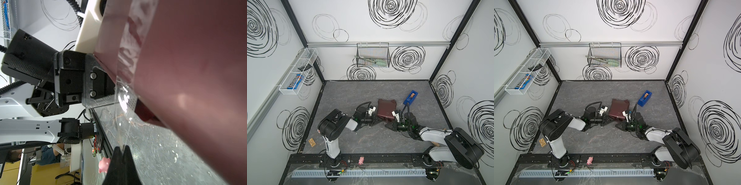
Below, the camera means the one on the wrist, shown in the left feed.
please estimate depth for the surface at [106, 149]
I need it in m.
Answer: Approximately 0.350 m.
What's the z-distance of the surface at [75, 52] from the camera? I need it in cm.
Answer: Around 11.8 cm.
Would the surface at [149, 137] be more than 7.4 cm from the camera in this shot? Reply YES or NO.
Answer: YES.
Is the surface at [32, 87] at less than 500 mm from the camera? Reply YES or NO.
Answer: YES.
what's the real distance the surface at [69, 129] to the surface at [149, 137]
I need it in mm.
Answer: It's about 325 mm.
